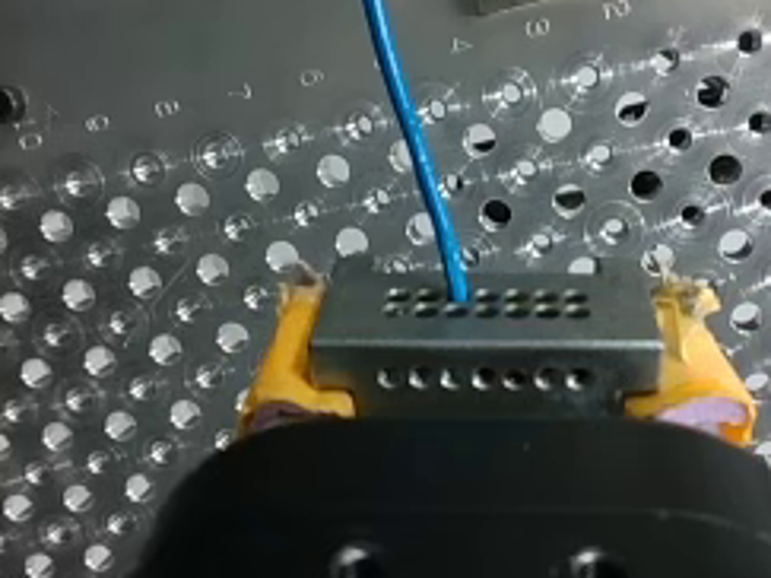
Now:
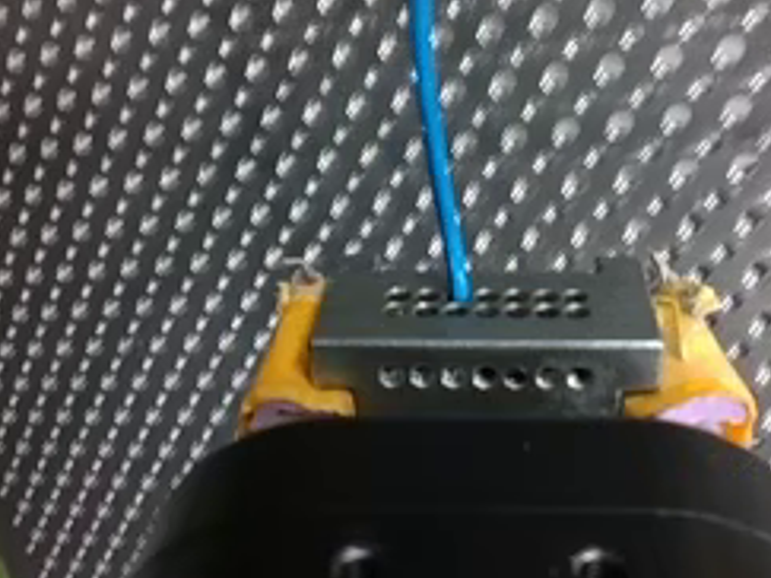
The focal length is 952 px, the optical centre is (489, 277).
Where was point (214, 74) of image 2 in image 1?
out of view
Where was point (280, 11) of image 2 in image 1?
out of view
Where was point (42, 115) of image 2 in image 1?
out of view
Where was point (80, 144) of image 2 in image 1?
out of view
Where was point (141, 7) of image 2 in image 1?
out of view
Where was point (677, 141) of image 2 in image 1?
out of view
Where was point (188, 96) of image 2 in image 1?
out of view
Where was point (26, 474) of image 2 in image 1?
out of view
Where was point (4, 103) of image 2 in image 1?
out of view
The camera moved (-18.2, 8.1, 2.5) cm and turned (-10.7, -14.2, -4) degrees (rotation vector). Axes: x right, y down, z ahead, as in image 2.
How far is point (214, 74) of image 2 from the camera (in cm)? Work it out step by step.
Same point in image 1: out of view, so can't triangulate
Depth by eye ~ 38.6 cm
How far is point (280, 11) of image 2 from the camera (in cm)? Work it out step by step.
Same point in image 1: out of view, so can't triangulate
Depth by eye ~ 36.3 cm
